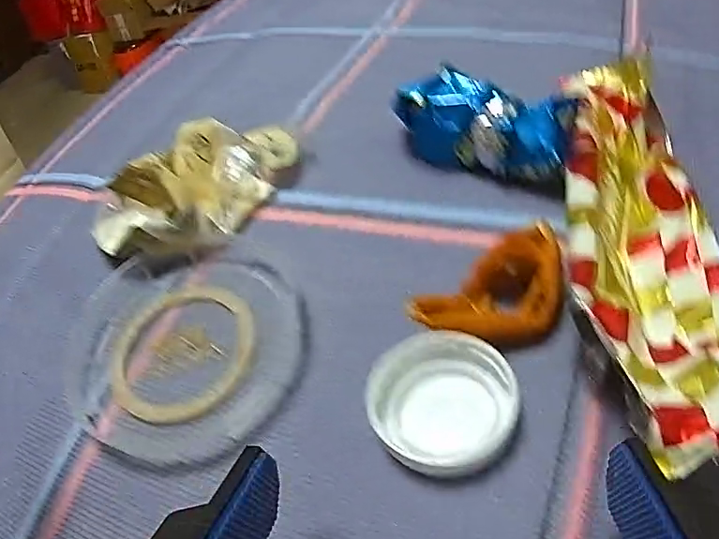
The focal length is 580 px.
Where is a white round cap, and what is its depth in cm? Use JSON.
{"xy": [442, 405], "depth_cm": 15.9}
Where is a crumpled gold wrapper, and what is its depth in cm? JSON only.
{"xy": [189, 199], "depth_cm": 20.3}
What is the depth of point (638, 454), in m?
0.107
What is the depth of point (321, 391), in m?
0.169
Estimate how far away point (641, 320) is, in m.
0.157
